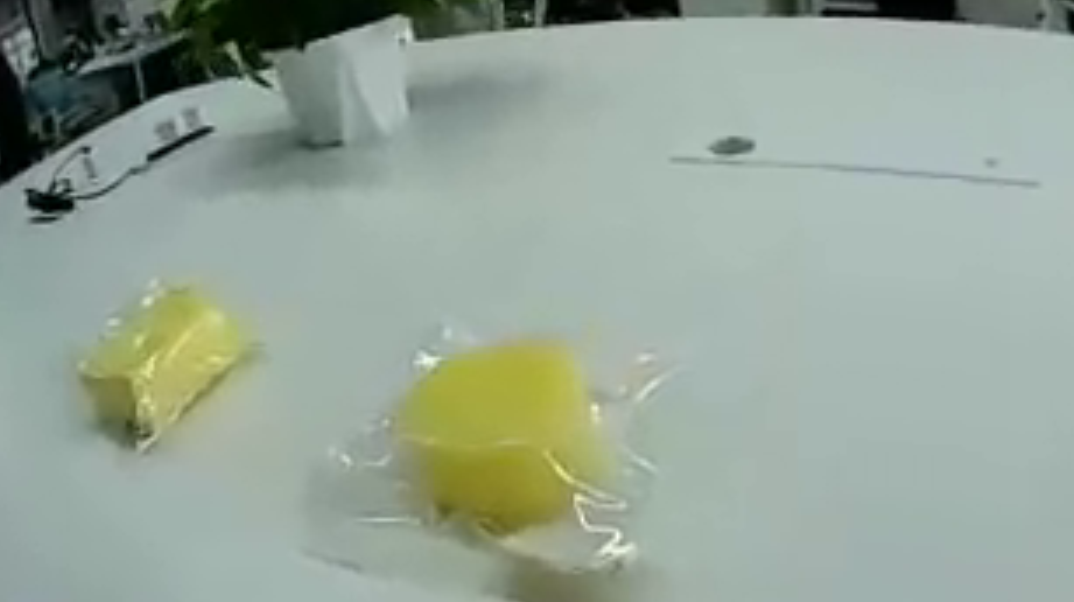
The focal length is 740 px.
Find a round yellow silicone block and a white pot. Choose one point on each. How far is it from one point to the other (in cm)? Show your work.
Round yellow silicone block: at (498, 432), depth ≈ 27.9 cm
White pot: at (344, 89), depth ≈ 74.4 cm
Offset in the image plane ≈ 38.3 cm
Depth offset = 74.4 - 27.9 = 46.5 cm
Total distance = sqrt(offset in the image plane^2 + depth offset^2) = sqrt(38.3^2 + 46.5^2) = 60.2 cm
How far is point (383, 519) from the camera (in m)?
0.302
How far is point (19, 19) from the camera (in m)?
4.320
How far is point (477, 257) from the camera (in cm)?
48.8
